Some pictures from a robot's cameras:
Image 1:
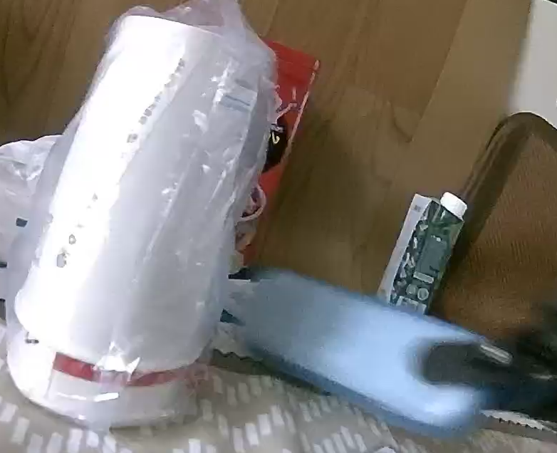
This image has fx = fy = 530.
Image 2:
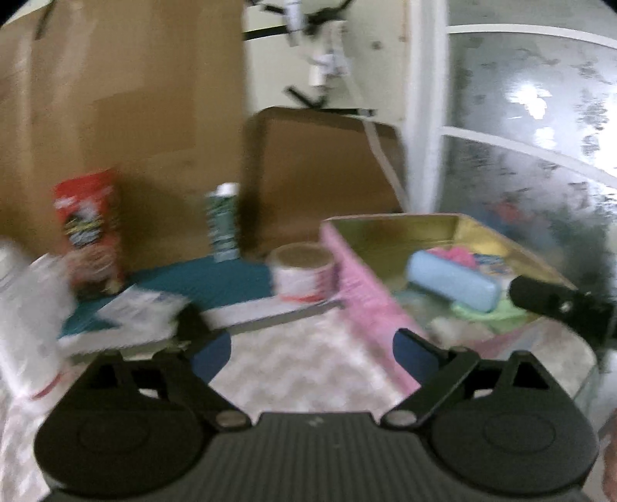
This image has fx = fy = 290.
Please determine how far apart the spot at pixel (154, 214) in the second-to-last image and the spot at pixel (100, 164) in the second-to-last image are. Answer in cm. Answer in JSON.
{"result_cm": 2.7}

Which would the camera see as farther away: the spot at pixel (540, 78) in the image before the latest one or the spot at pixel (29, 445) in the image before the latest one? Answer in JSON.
{"result": "spot at pixel (540, 78) in the image before the latest one"}

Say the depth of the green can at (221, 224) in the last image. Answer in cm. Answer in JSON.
{"result_cm": 45.8}

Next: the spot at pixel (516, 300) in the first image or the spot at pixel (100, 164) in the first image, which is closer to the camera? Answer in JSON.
{"result": "spot at pixel (100, 164) in the first image"}

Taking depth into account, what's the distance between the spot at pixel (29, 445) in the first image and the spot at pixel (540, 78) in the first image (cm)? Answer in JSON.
{"result_cm": 63.1}

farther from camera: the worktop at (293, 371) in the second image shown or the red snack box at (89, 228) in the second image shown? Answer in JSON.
{"result": "red snack box"}

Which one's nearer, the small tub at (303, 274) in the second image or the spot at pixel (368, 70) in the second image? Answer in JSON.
{"result": "small tub at (303, 274) in the second image"}

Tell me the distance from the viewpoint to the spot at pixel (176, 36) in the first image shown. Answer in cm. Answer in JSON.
{"result_cm": 17.4}

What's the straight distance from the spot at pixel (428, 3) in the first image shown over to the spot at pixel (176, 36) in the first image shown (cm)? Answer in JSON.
{"result_cm": 41.7}

